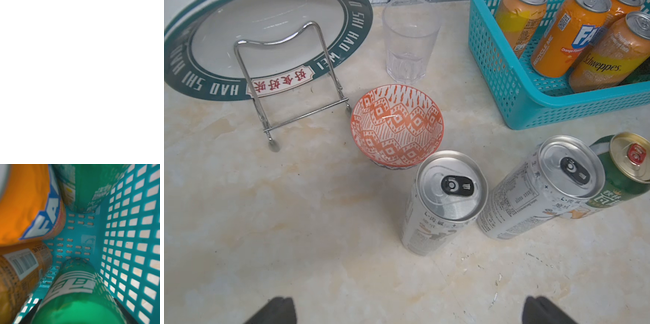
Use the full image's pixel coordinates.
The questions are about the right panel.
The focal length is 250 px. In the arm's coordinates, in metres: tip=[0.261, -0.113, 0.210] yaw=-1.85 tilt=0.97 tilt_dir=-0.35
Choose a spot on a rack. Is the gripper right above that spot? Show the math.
Rack: pixel (274, 146)
Where the gripper would land: (382, 305)
Gap right in the image ≈ -0.151 m
Gap up in the image ≈ 0.174 m
Image right, in the arm's axes = (cos(yaw), sin(yaw)) = (cos(-1.85), sin(-1.85)) = (-0.276, -0.961)
Image up, in the arm's axes = (-sin(yaw), cos(yaw)) = (0.961, -0.276)
Move = gap right · image right + gap up · image up = -0.151 · (-0.276, -0.961) + 0.174 · (0.961, -0.276) = (0.209, 0.097) m
New position = tip + move = (0.261, -0.113) + (0.209, 0.097) = (0.470, -0.016) m
Length of the move = √(0.209² + 0.097²) = 0.230 m
Lined up (within 0.02 m)? 0.230 ≥ 0.02, so no
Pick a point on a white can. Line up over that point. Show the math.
White can: pixel (446, 197)
Where the gripper would land: (382, 305)
Gap right in the image ≈ 0.038 m
Gap up in the image ≈ 0.064 m
Image right, in the arm's axes = (cos(yaw), sin(yaw)) = (cos(-1.85), sin(-1.85)) = (-0.276, -0.961)
Image up, in the arm's axes = (-sin(yaw), cos(yaw)) = (0.961, -0.276)
Move = gap right · image right + gap up · image up = 0.038 · (-0.276, -0.961) + 0.064 · (0.961, -0.276) = (0.051, -0.054) m
New position = tip + move = (0.261, -0.113) + (0.051, -0.054) = (0.312, -0.167) m
Length of the move = √(0.051² + (-0.054)²) = 0.074 m
Lined up before moving (within 0.02 m)? 0.074 ≥ 0.02, so no
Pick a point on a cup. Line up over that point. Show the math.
Cup: pixel (409, 39)
Where the gripper would land: (382, 305)
Gap right in the image ≈ 0.022 m
Gap up in the image ≈ 0.286 m
Image right, in the arm's axes = (cos(yaw), sin(yaw)) = (cos(-1.85), sin(-1.85)) = (-0.276, -0.961)
Image up, in the arm's axes = (-sin(yaw), cos(yaw)) = (0.961, -0.276)
Move = gap right · image right + gap up · image up = 0.022 · (-0.276, -0.961) + 0.286 · (0.961, -0.276) = (0.269, -0.100) m
New position = tip + move = (0.261, -0.113) + (0.269, -0.100) = (0.530, -0.213) m
Length of the move = √(0.269² + (-0.100)²) = 0.287 m
Lined up before moving (within 0.02 m)? 0.287 ≥ 0.02, so no
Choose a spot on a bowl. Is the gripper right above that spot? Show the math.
Bowl: pixel (397, 124)
Where the gripper would land: (382, 305)
Gap right in the image ≈ 0.014 m
Gap up in the image ≈ 0.213 m
Image right, in the arm's axes = (cos(yaw), sin(yaw)) = (cos(-1.85), sin(-1.85)) = (-0.276, -0.961)
Image up, in the arm's axes = (-sin(yaw), cos(yaw)) = (0.961, -0.276)
Move = gap right · image right + gap up · image up = 0.014 · (-0.276, -0.961) + 0.213 · (0.961, -0.276) = (0.201, -0.072) m
New position = tip + move = (0.261, -0.113) + (0.201, -0.072) = (0.462, -0.185) m
Length of the move = √(0.201² + (-0.072)²) = 0.214 m
Lined up (within 0.02 m)? 0.214 ≥ 0.02, so no
